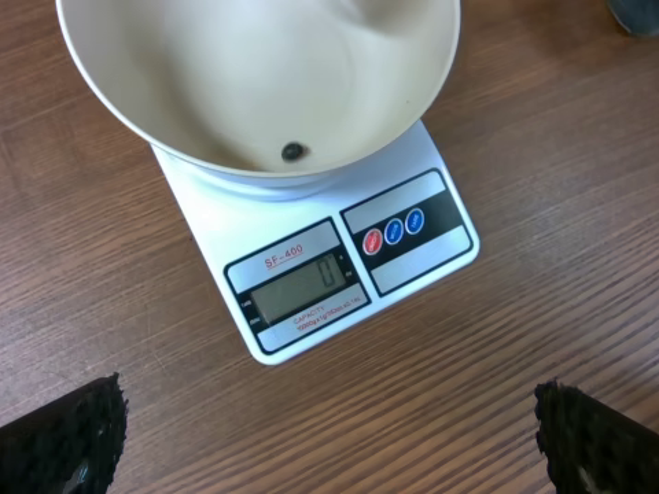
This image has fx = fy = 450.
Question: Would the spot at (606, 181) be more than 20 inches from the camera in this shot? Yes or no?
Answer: No

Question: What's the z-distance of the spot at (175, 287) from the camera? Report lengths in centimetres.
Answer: 26.4 centimetres

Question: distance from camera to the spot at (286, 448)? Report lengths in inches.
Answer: 10.1 inches

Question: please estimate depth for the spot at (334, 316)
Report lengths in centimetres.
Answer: 25.5 centimetres

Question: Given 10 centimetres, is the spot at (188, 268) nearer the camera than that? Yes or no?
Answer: No

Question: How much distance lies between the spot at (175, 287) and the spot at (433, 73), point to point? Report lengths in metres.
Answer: 0.183 metres

